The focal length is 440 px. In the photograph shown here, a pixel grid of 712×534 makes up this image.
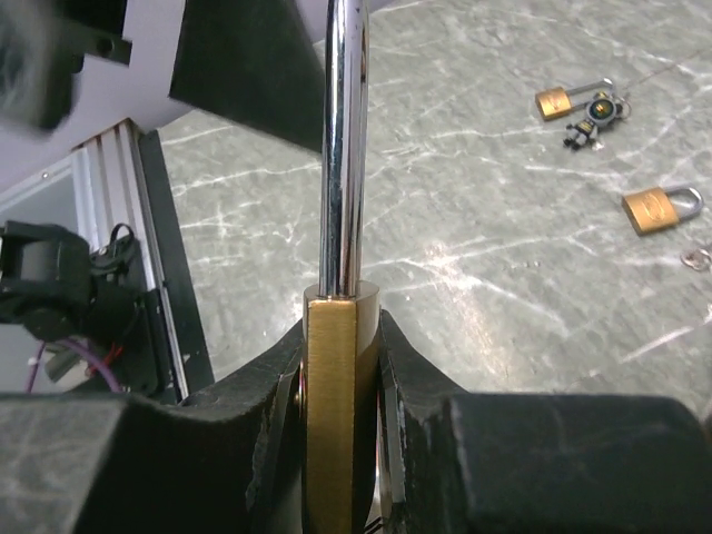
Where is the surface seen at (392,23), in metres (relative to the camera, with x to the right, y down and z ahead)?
(0.036, -0.306, 0.552)

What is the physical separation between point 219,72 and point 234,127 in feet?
1.417

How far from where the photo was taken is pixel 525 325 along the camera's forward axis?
36.9 cm

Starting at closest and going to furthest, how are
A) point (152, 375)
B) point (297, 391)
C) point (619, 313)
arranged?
point (297, 391) → point (619, 313) → point (152, 375)

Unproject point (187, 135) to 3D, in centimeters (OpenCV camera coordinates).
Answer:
(-23.2, -17.0, 57.2)

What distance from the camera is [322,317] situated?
0.084m

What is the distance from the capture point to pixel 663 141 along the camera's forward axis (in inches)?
15.73

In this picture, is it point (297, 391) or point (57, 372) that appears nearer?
point (297, 391)

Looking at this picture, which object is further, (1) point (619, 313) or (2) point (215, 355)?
(2) point (215, 355)

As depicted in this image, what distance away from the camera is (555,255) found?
1.265 ft

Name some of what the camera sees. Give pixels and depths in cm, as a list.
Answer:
- brass padlock [334,423]: 8.1 cm
- marbled bench [468,256]: 40.6 cm
- small toy-like fob [595,117]: 40.9 cm

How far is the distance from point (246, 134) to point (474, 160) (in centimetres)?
28.3

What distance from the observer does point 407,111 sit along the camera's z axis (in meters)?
0.490

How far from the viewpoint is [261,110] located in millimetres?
150

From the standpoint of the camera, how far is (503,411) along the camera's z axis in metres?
0.033

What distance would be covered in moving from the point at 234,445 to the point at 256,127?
0.121 m

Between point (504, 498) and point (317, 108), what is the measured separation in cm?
13.5

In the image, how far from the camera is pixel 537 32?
486 mm
